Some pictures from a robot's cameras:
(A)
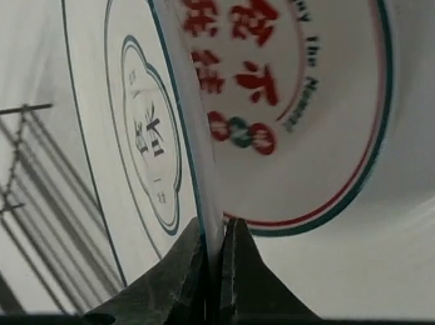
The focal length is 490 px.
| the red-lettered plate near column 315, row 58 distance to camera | 20 centimetres |
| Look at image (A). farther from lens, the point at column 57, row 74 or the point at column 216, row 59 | the point at column 57, row 74 |
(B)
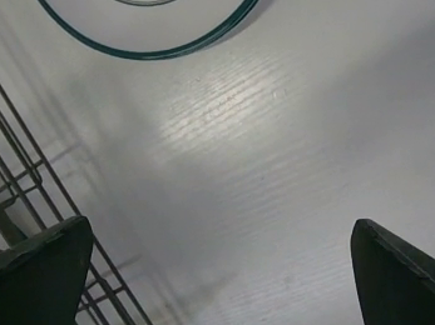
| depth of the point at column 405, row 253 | 11 centimetres |
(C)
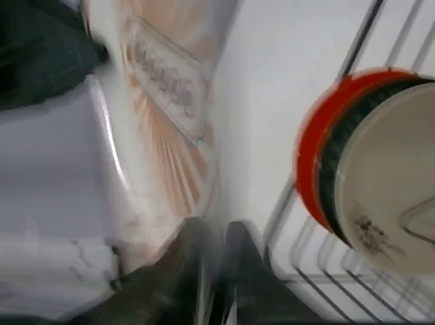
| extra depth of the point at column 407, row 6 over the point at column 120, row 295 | 44 centimetres |
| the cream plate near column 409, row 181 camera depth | 36 centimetres |
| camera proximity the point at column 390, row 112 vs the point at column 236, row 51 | the point at column 390, row 112 |
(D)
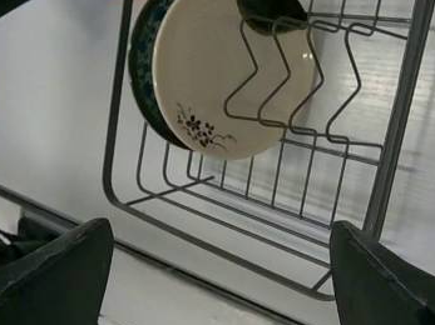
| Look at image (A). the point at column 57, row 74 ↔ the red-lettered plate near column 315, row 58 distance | 22 centimetres |
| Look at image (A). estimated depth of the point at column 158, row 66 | 16 centimetres |
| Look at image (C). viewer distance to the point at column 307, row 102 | 63 centimetres |
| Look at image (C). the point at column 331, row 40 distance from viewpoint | 63 centimetres |
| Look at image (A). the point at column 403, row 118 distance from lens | 18 centimetres |
